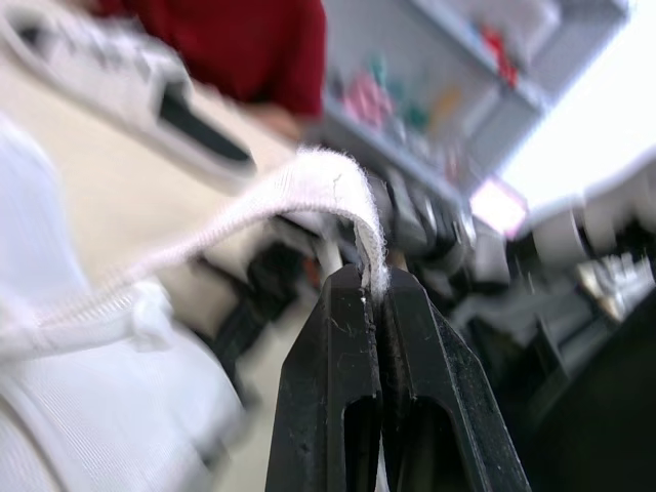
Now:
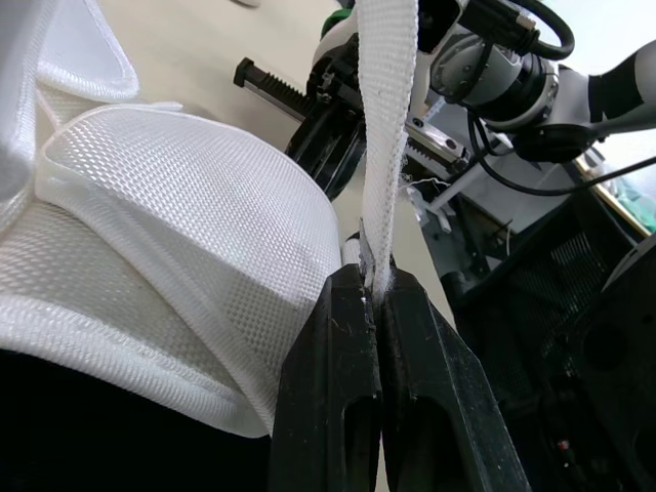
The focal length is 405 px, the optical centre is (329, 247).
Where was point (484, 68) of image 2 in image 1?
[397, 241]
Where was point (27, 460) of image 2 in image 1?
out of view
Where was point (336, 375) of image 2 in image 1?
on the gripper
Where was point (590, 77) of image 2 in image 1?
[505, 238]
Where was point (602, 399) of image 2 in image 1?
out of view
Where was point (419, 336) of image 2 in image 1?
on the gripper
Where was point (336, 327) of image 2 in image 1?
on the gripper
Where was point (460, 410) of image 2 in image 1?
on the gripper
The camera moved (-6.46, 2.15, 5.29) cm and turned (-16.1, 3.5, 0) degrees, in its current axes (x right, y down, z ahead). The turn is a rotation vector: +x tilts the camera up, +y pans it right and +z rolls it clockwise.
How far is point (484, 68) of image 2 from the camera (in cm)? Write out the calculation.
Same point in image 1: (397, 241)
Lens distortion: small
Without the rotation = (397, 241) rotated by (16.1, -3.5, 0) degrees = (374, 124)
Shift in x = 374 − 484 = -110 px
Pixels from centre = 374 − 329 = 45 px
Depth = (focal length × move right − pixels from centre × move ahead) ÷ shift = (405 × (-6.46) − 45 × 5.29) ÷ (-110) = (-2616.3 − 238.05) ÷ (-110) = -2854.35 ÷ (-110) = 25.9 cm
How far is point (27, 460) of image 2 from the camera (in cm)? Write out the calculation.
Same point in image 1: out of view, so can't triangulate
Depth ≈ 8.0 cm
